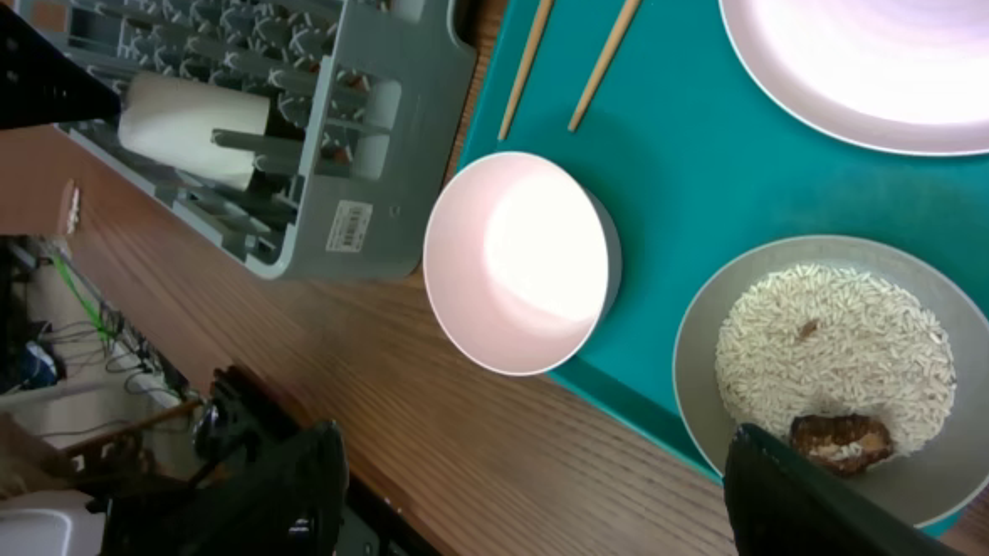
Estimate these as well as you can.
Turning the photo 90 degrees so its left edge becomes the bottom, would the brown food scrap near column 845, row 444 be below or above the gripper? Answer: Above
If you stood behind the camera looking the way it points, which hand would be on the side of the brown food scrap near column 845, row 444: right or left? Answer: Right
